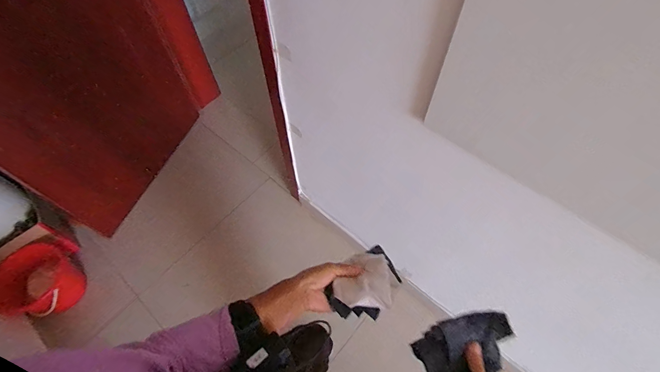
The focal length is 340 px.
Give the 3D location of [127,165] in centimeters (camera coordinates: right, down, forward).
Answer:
(-93.3, -9.5, 153.8)

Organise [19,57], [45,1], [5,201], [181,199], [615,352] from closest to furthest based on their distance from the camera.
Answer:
[45,1] < [19,57] < [5,201] < [615,352] < [181,199]

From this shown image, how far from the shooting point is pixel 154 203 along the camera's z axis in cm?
172.8

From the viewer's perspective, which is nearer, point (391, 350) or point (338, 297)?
point (338, 297)

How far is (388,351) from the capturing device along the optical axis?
102.4cm

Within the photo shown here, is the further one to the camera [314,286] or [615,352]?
[615,352]

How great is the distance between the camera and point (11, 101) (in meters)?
1.088

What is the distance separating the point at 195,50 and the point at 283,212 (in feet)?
2.826

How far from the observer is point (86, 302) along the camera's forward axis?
4.543ft

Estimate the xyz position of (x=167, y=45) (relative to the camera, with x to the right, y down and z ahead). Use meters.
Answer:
(-0.682, -0.587, 1.392)

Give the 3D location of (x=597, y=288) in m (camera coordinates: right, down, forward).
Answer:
(0.972, 0.372, 1.249)

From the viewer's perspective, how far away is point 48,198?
134.2 cm

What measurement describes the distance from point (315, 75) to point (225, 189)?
1.025 meters

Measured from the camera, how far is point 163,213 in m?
1.700

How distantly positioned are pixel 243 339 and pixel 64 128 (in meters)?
1.312

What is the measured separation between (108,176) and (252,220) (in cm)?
66.9

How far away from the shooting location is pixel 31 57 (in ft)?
3.398

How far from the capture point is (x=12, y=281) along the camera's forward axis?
50.04 inches

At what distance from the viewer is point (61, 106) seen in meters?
1.228

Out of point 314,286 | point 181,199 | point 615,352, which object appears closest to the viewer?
point 314,286

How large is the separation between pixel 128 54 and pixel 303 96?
0.775 meters

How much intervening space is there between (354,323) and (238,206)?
2.663ft

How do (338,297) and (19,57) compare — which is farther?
(19,57)
